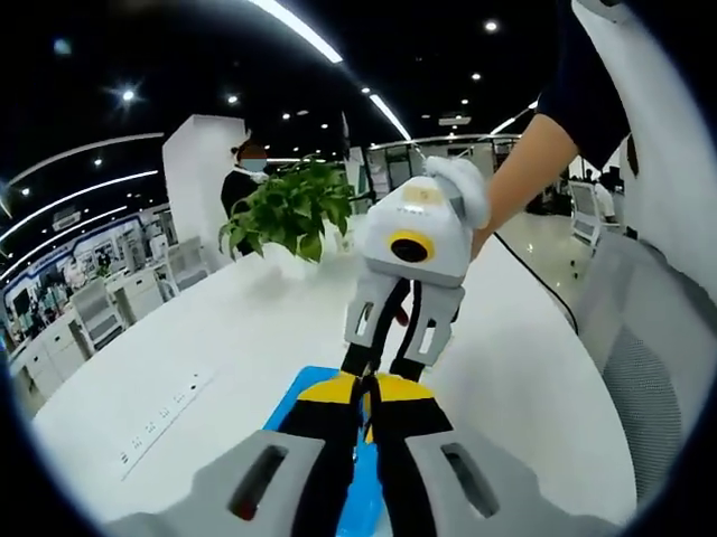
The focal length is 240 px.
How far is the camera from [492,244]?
670 mm

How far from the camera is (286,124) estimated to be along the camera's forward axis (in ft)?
12.72

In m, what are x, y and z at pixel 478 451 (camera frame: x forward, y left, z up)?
(0.044, -0.031, -0.049)

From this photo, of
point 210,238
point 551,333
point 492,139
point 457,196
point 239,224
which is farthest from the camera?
point 492,139

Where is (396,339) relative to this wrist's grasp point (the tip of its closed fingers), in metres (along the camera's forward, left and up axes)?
(0.235, -0.046, -0.049)

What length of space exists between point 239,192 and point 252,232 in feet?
3.14

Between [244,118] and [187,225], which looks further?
[244,118]

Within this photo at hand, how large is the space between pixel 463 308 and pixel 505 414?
8.99 inches

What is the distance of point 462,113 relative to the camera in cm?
440.3

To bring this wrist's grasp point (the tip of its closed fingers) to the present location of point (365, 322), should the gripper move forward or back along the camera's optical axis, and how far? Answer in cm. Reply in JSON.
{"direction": "forward", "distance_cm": 5.8}

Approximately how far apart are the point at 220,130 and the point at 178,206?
126.3cm

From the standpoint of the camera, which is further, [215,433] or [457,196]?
[215,433]

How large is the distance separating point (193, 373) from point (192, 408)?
95 mm

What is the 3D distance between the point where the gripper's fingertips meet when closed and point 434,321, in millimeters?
68

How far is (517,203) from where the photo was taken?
20.8 centimetres

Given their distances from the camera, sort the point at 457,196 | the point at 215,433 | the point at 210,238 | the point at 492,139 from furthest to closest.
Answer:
the point at 492,139, the point at 210,238, the point at 215,433, the point at 457,196

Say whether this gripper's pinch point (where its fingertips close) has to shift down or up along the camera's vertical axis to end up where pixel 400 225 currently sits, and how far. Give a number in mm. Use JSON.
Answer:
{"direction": "up", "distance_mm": 83}

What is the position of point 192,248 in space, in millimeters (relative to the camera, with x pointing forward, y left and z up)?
(2077, 1864, 223)

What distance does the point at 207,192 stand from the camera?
8.083 ft

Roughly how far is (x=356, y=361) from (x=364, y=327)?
27 millimetres

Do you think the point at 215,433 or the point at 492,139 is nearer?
the point at 215,433

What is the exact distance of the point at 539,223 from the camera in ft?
12.40

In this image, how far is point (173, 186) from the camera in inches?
98.49

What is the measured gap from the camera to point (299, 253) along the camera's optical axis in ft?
1.92

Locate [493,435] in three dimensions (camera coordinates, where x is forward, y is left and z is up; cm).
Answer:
(16.3, -12.8, -16.4)

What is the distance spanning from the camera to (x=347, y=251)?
80.9 centimetres

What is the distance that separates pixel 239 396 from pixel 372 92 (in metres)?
4.52
